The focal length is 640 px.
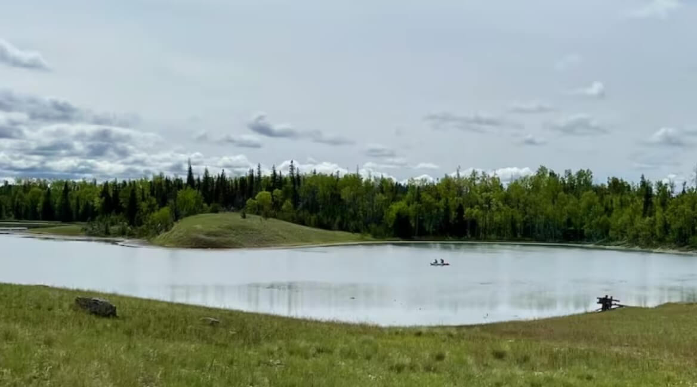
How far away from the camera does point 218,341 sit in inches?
595

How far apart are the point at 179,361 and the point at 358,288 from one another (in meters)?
41.1

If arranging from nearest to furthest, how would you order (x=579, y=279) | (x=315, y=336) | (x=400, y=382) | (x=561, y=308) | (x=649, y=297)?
(x=400, y=382) → (x=315, y=336) → (x=561, y=308) → (x=649, y=297) → (x=579, y=279)

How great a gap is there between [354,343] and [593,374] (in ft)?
20.0

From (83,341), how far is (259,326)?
7687 millimetres

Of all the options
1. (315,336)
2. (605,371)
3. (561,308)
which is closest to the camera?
(605,371)

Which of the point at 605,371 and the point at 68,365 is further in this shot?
the point at 605,371

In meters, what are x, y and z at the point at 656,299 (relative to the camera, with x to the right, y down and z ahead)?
(23.72, 8.18, 48.97)

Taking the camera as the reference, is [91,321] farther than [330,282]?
No

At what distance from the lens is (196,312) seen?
919 inches

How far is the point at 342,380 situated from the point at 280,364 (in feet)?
6.83

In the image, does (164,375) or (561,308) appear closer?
(164,375)

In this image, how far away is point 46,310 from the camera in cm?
1731

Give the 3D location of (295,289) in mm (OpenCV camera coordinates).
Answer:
(-4207, 7654, 50688)

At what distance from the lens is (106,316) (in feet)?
57.9

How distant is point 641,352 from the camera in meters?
19.7

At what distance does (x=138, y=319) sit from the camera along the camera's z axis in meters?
17.5

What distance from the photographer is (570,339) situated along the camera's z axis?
24578 millimetres

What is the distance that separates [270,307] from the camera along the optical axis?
128 ft

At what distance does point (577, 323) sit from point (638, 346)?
10190 millimetres

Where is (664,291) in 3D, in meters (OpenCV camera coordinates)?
(27.25, 8.49, 54.88)

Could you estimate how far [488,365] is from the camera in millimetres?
14859

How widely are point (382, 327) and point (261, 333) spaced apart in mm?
9279
